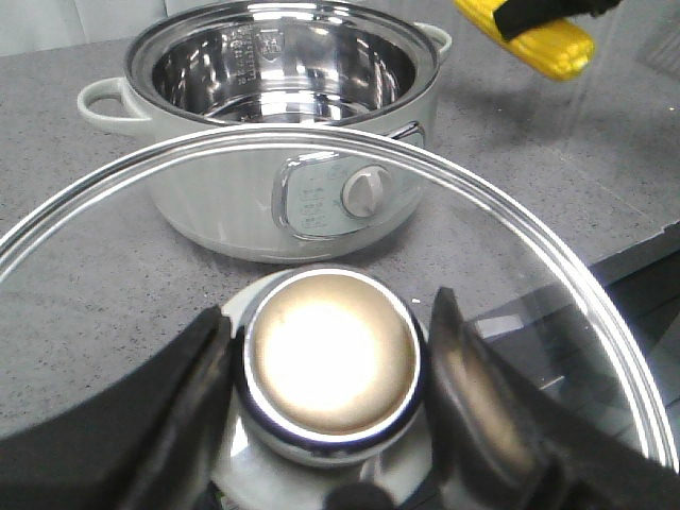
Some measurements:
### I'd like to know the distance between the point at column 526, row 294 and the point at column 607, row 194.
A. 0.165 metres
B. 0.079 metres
A

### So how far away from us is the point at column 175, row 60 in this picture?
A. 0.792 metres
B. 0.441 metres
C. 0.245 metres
B

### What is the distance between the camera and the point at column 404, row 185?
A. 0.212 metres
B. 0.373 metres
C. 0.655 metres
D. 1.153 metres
B

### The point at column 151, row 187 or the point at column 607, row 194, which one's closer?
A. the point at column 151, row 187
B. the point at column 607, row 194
A

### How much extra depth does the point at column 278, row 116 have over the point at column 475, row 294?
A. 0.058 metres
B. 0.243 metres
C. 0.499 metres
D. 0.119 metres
D

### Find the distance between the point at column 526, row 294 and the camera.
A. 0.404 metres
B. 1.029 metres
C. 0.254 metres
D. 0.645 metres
A

